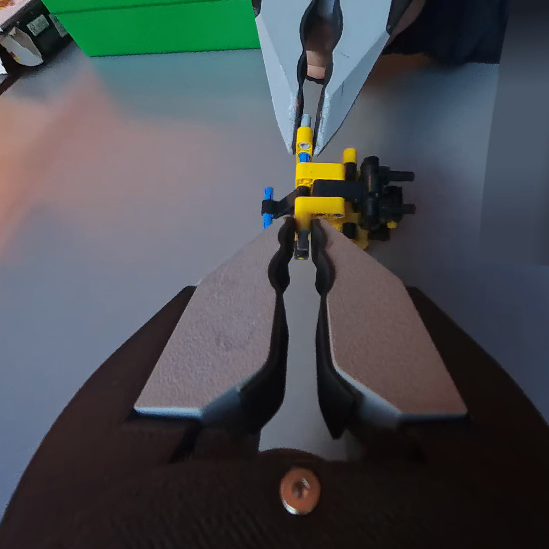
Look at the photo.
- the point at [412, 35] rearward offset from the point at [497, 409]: 8.1 inches
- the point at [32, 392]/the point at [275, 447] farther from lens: The point at [32, 392]
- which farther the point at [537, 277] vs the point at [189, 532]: The point at [537, 277]
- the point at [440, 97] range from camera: 10.6 inches
